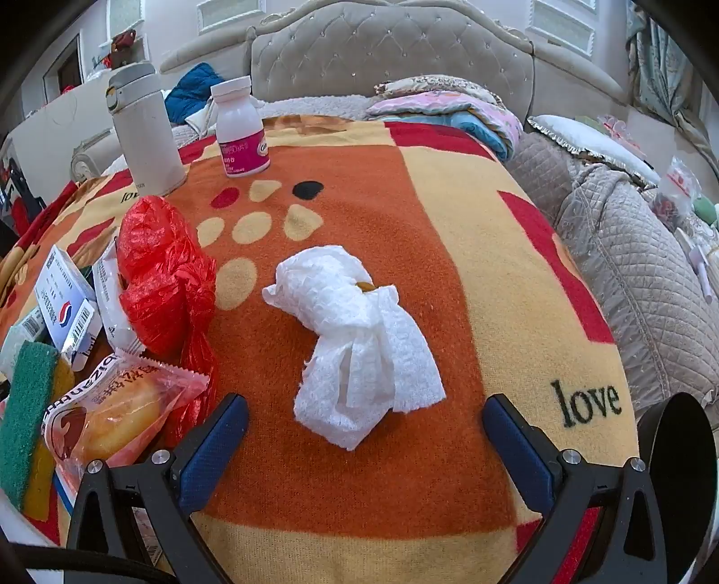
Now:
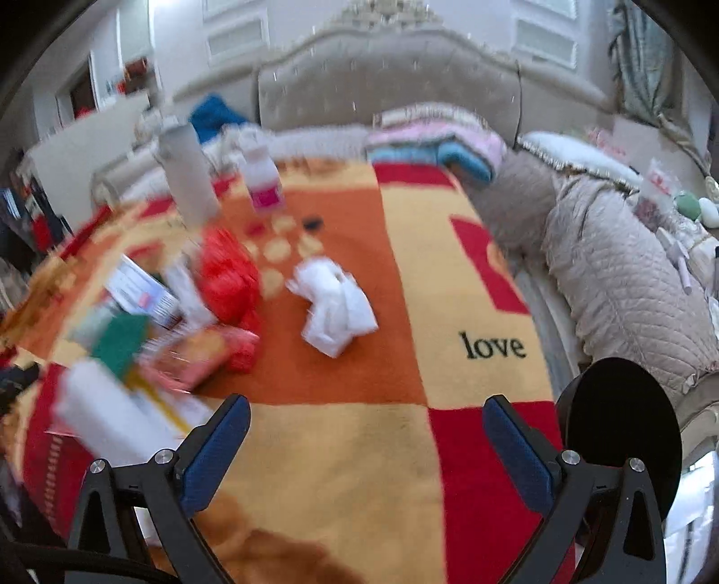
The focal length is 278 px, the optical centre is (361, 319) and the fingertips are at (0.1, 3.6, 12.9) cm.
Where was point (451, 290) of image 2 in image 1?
[530, 306]
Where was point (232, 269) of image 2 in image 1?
[163, 264]
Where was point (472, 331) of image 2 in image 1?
[566, 378]
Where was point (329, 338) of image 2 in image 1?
[344, 417]
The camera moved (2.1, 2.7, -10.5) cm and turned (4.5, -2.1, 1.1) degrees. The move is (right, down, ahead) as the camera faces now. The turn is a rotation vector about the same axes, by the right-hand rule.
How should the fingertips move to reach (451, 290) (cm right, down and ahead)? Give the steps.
Same point in image 1: (530, 306)
Lens distortion: too large to triangulate
Depth ≈ 23.6 cm
Right of the camera ≈ 7.9 cm
Down from the camera ≈ -2.6 cm
Offset = (right, down, depth) - fingertips = (7.9, -2.6, 23.6) - (0.1, 3.6, 12.9) = (7.8, -6.2, 10.7) cm
Between the fingers? no
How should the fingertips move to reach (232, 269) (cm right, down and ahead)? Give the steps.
Same point in image 1: (163, 264)
Lens distortion: too large to triangulate
Depth ≈ 21.2 cm
Right of the camera ≈ -10.8 cm
Down from the camera ≈ -4.1 cm
Offset = (right, down, depth) - fingertips = (-10.8, -4.1, 21.2) - (0.1, 3.6, 12.9) = (-10.9, -7.7, 8.3) cm
Between the fingers? no
